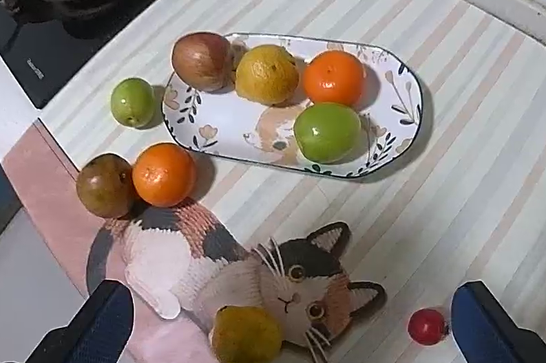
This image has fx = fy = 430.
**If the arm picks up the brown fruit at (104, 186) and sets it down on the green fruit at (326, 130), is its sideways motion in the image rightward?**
yes

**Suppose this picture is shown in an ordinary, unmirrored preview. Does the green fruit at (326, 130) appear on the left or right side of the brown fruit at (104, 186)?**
right

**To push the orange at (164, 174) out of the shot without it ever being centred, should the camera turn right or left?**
right

